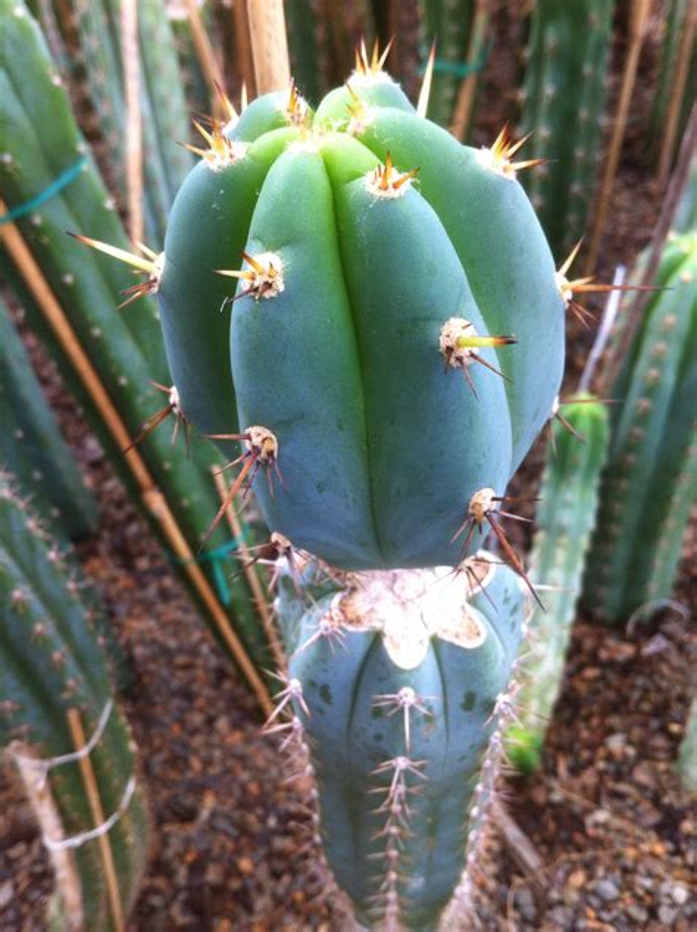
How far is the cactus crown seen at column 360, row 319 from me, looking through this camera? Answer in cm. 34.6 cm.
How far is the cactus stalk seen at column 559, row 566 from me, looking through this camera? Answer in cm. 62.5 cm.
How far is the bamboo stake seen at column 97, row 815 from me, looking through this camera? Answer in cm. 54.4 cm.
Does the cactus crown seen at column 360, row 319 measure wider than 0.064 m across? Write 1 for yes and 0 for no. 1
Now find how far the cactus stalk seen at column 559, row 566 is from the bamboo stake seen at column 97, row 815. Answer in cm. 24.6 cm.
